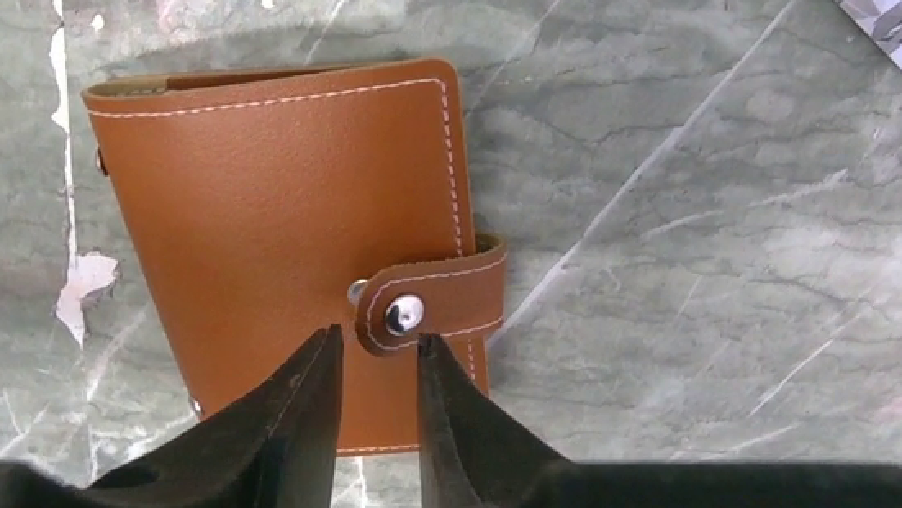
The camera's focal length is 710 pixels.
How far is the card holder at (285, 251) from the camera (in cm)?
16.2
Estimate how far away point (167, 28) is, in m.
0.149
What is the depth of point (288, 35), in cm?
14.9
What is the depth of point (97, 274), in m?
0.184
